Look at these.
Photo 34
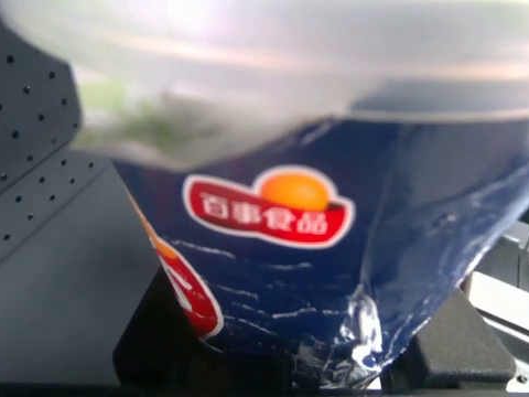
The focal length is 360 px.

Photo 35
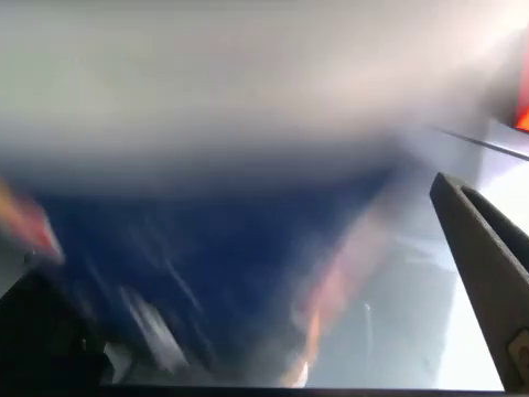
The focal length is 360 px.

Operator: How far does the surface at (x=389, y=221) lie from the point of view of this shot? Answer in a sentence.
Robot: Along the camera's viewing axis, the surface at (x=389, y=221) is 26.7cm out.
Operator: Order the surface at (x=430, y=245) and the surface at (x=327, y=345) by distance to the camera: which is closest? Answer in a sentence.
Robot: Comparing how far the surface at (x=430, y=245) and the surface at (x=327, y=345) are from the camera, the nearer is the surface at (x=327, y=345).
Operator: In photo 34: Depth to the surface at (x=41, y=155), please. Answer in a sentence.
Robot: Along the camera's viewing axis, the surface at (x=41, y=155) is 29.7cm out.
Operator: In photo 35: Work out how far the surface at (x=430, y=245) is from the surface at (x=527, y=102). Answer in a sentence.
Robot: In the real scene, the surface at (x=430, y=245) and the surface at (x=527, y=102) are separated by 15.1cm, point to point.
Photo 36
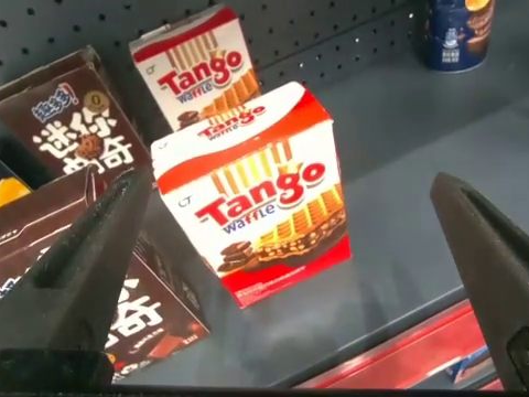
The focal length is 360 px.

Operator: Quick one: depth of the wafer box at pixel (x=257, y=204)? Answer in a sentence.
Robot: Relative to the camera, the wafer box at pixel (x=257, y=204) sits at a depth of 21.3cm.
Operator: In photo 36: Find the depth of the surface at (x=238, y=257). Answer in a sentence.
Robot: The distance between the lens and the surface at (x=238, y=257) is 23.8cm.
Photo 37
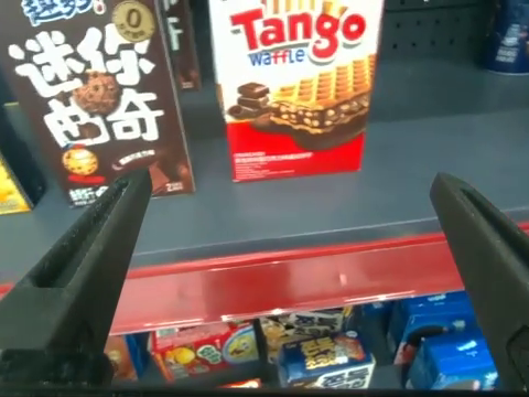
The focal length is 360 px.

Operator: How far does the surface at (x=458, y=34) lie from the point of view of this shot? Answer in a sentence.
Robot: Looking through the camera, the surface at (x=458, y=34) is about 45.2cm away.
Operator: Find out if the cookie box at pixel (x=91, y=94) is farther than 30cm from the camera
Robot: Nope
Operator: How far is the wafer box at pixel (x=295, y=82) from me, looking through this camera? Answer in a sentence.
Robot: The range from the camera to the wafer box at pixel (x=295, y=82) is 23.0cm.
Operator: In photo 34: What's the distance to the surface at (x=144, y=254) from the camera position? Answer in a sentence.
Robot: In camera coordinates, the surface at (x=144, y=254) has a depth of 31.2cm.
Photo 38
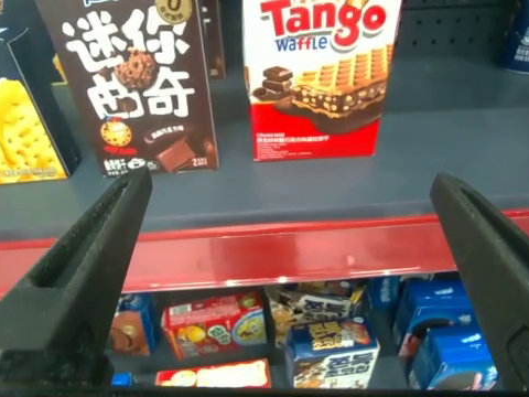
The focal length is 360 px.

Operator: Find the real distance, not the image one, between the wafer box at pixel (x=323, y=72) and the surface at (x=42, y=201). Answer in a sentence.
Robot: The wafer box at pixel (x=323, y=72) and the surface at (x=42, y=201) are 22.4cm apart.
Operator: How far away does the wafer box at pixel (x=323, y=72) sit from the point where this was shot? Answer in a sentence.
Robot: Seen from the camera, the wafer box at pixel (x=323, y=72) lies at a depth of 24.9cm.
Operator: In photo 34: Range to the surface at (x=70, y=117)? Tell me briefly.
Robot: The surface at (x=70, y=117) is at a depth of 31.1cm.
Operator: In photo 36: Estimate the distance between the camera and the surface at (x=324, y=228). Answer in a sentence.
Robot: From where the picture was taken, the surface at (x=324, y=228) is about 24.9cm away.
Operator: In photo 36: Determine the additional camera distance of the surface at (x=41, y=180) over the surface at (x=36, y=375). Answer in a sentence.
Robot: From the viewpoint, the surface at (x=41, y=180) is farther than the surface at (x=36, y=375) by approximately 30.4cm.
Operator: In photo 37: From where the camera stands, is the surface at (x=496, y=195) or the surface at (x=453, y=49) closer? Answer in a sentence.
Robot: Of the surface at (x=453, y=49) and the surface at (x=496, y=195), the one nearer the lens is the surface at (x=496, y=195).
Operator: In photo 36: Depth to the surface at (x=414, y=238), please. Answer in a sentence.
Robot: The surface at (x=414, y=238) has a depth from the camera of 28.6cm.
